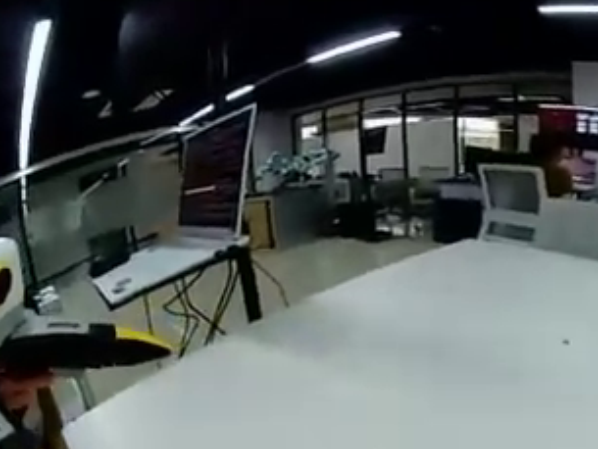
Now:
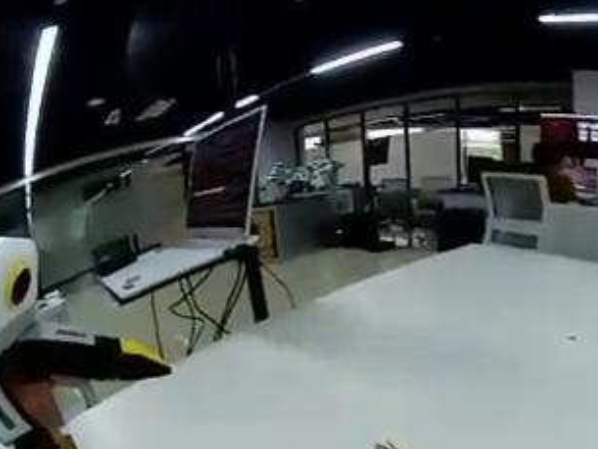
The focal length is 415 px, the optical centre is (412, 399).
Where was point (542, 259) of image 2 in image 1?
[538, 256]
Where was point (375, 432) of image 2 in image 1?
[366, 445]
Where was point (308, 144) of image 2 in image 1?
[305, 133]
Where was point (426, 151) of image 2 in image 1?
[423, 141]
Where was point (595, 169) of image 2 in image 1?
[593, 161]
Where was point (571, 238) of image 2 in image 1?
[568, 232]
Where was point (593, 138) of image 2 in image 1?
[591, 129]
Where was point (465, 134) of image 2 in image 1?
[463, 123]
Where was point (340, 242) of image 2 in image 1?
[337, 231]
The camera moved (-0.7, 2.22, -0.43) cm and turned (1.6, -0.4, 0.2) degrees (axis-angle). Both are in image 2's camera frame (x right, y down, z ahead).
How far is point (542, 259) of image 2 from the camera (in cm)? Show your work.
Match in image 1: (538, 256)
Lens distortion: too large to triangulate
Depth by eye ≈ 108.6 cm
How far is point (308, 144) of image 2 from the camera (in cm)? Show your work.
Match in image 1: (305, 133)
Lens distortion: too large to triangulate
Depth by eye ≈ 547.2 cm
